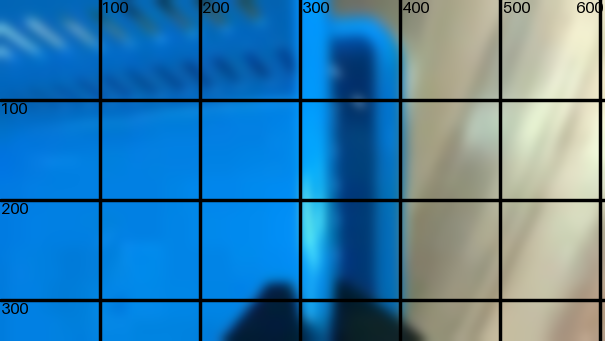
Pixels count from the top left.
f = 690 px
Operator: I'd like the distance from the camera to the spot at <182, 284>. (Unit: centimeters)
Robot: 16.4
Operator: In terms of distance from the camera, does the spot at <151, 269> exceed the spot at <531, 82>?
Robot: Nope
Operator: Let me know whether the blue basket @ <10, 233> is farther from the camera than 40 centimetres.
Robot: Nope
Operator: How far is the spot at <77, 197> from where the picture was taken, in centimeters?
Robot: 17.6
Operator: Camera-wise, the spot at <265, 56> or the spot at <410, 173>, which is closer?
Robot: spot at <265, 56>
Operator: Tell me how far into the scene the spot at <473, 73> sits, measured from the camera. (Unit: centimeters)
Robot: 25.5
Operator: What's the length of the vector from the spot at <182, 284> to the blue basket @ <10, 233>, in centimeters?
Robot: 5.4
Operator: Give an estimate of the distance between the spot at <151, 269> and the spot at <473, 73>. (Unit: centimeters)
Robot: 14.4
